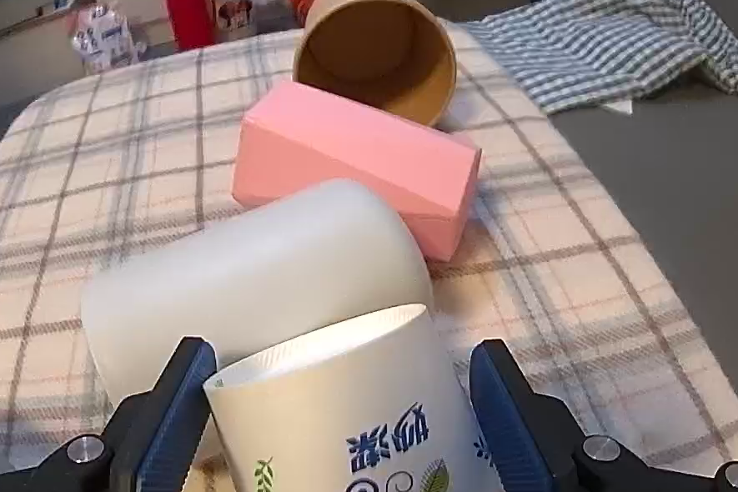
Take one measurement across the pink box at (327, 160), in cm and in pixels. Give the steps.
Real size: about 10.0 cm
Edge pixels: (240, 135), (472, 203)
Apparent size = sqrt((472 - 240)^2 + (203 - 135)^2) = 242 px
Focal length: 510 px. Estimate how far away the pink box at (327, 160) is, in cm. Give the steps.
Distance = focal length * real size / apparent size = 510 * 10.0 / 242 = 21.1 cm
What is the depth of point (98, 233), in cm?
26.4
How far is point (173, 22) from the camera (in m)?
1.409
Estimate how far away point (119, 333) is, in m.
0.130
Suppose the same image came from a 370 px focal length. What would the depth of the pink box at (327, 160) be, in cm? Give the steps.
Distance = focal length * real size / apparent size = 370 * 10.0 / 242 = 15.3 cm
